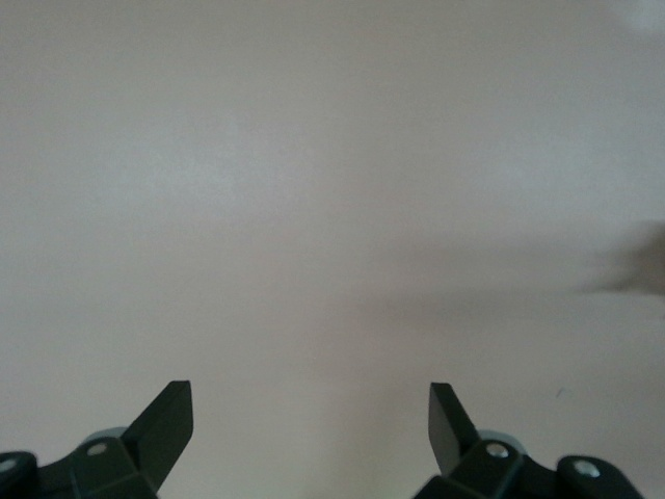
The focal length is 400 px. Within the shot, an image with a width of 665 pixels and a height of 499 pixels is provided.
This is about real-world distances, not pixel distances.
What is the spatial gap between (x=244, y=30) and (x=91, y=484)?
0.648 meters

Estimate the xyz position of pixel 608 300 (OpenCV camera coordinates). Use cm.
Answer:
(44.5, 7.7, 65.2)

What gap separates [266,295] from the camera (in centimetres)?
65.4

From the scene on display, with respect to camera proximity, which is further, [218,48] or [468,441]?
[218,48]

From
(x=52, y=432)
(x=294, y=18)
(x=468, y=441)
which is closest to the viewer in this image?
(x=468, y=441)

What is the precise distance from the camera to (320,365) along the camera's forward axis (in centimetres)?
66.8

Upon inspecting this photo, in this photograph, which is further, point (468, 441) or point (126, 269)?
point (126, 269)

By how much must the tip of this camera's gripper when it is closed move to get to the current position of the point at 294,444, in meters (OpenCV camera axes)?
(-0.060, 0.263, 0.521)

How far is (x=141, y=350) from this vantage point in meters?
0.666

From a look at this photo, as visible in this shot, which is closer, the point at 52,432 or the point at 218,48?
the point at 218,48

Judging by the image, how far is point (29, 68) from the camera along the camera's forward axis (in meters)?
0.611

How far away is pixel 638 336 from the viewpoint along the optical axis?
659mm

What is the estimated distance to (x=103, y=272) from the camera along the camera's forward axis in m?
0.650

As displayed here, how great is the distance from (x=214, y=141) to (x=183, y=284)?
0.233 metres

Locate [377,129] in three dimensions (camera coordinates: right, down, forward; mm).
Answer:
(65, -192, 620)

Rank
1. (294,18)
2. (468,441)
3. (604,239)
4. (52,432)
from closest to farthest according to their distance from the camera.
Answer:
(468,441)
(294,18)
(604,239)
(52,432)

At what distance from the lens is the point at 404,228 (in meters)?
0.639

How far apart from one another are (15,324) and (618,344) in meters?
1.000

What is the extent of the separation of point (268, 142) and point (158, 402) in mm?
543

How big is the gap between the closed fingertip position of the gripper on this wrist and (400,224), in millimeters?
500

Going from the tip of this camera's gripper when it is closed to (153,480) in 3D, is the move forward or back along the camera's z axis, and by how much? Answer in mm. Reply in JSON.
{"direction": "back", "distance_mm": 33}

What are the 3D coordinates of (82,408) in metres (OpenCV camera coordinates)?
(-0.431, 0.262, 0.678)

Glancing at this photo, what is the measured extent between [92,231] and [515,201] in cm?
67.6

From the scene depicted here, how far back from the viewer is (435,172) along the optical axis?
628mm

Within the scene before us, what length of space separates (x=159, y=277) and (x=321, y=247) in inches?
10.53

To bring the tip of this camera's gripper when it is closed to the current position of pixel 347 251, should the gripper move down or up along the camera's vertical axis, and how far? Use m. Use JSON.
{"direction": "up", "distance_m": 0.067}

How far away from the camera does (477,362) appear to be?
66.5 centimetres
